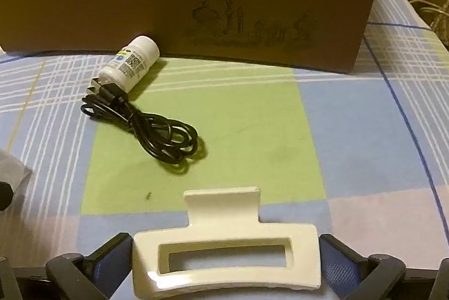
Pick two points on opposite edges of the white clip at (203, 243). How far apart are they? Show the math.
Physical size: about 7.6 cm
Opposite edges: (133, 248), (317, 235)
Size in the image = sqrt((317 - 133)^2 + (248 - 235)^2) = 184 px
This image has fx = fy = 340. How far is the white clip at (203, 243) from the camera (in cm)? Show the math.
Depth = focal length * physical size / size in the image = 340 * 7.6 / 184 = 14.0 cm
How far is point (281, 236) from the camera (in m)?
0.135
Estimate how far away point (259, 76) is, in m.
0.249
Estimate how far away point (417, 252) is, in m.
0.167
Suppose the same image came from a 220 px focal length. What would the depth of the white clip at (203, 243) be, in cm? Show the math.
Depth = focal length * physical size / size in the image = 220 * 7.6 / 184 = 9.1 cm
